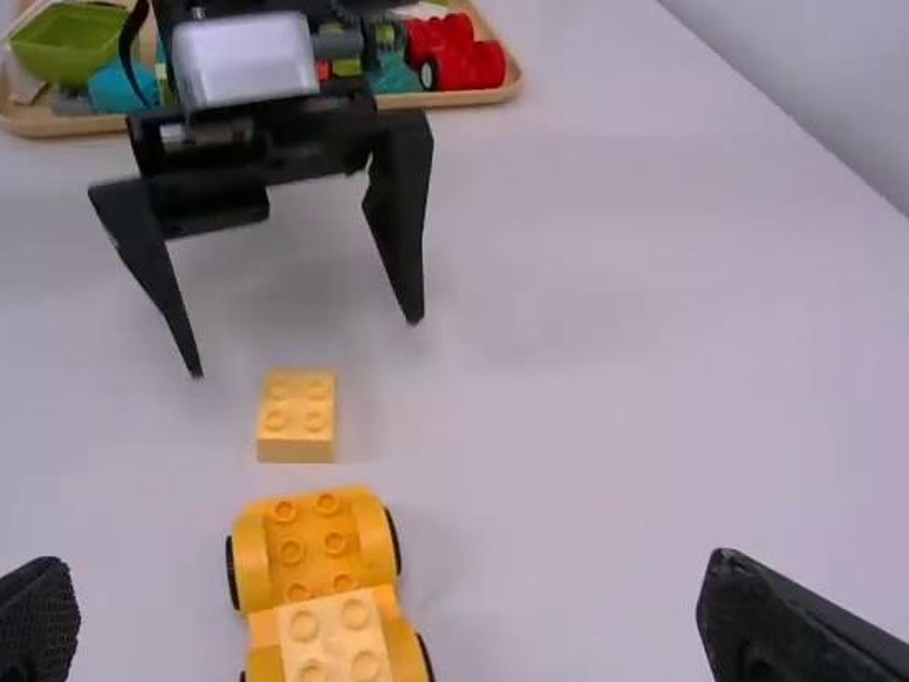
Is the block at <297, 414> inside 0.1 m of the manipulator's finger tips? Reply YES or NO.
NO
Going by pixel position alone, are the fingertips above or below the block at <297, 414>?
below
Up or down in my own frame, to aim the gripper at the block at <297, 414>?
down
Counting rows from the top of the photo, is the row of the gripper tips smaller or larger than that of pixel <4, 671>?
smaller
